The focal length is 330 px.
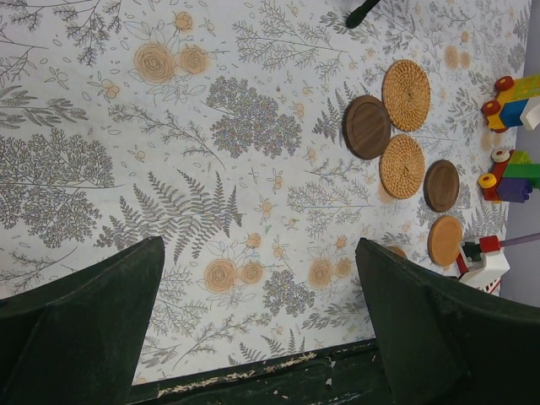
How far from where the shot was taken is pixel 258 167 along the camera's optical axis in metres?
0.40

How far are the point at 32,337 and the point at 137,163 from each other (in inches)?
11.28

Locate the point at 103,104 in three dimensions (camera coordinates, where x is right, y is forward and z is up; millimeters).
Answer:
(-152, 312, 96)

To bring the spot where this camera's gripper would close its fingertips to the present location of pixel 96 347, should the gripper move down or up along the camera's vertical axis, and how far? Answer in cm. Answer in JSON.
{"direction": "down", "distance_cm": 2.1}

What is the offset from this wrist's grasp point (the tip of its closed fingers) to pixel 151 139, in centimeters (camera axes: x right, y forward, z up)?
(-11.2, 18.6, 8.5)

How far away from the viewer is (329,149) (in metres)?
0.45

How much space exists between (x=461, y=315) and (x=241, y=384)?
1.313 feet

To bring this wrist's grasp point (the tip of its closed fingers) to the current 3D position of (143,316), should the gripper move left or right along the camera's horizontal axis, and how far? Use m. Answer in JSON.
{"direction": "left", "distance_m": 0.044}

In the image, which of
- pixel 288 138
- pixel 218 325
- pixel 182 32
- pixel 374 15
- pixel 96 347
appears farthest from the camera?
pixel 374 15

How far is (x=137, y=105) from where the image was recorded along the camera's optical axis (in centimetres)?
32.7

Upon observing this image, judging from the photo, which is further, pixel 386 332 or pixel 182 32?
pixel 182 32

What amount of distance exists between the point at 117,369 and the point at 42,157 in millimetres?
260

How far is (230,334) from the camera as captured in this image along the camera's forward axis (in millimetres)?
396

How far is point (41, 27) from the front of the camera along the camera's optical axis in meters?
0.28

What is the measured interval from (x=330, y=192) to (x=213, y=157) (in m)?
0.17

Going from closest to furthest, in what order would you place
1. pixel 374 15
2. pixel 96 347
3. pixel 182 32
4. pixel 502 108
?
pixel 96 347 → pixel 182 32 → pixel 374 15 → pixel 502 108

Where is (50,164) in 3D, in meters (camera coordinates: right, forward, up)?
(-0.192, 0.295, 0.037)

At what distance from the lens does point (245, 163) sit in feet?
1.27

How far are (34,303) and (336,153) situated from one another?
16.40 inches

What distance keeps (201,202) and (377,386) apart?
426mm

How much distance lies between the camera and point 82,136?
12.04 inches

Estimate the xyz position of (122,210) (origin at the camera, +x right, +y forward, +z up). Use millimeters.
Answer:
(-140, 327, -5)

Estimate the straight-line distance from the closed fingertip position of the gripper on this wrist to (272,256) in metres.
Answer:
0.27

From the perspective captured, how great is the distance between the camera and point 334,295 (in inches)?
18.52

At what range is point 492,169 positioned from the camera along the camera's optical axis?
644mm

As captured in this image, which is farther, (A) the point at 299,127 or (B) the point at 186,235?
(A) the point at 299,127

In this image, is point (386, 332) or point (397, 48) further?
point (397, 48)
